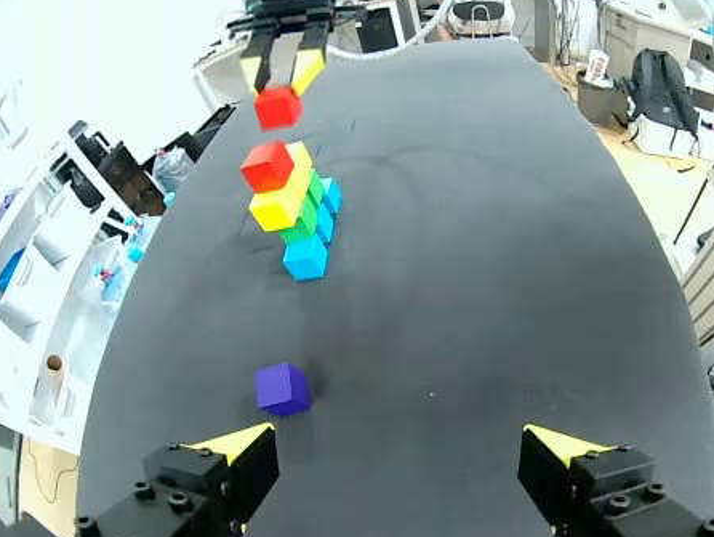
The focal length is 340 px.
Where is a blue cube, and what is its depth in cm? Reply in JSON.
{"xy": [304, 260], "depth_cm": 29.3}
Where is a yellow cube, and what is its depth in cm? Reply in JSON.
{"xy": [276, 210], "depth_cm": 25.2}
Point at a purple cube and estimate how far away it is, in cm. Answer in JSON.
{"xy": [282, 391], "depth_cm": 22.8}
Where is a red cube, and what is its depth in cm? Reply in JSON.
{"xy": [269, 164], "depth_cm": 23.0}
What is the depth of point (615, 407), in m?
0.198
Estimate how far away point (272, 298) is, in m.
0.314
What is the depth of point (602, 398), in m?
0.204
